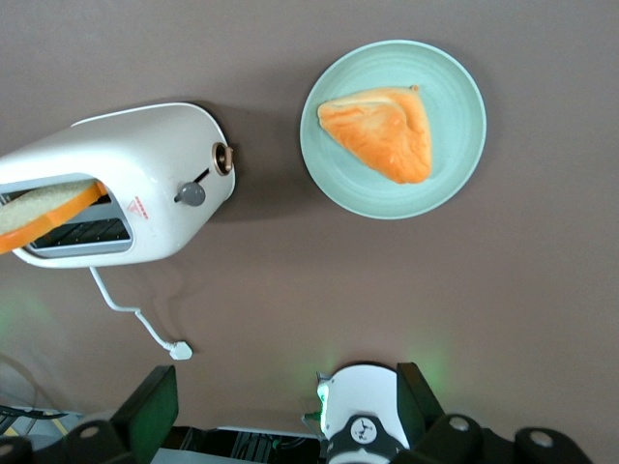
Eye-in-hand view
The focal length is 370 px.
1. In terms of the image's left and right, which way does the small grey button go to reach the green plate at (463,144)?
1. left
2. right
2
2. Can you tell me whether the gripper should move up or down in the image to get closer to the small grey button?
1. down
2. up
2
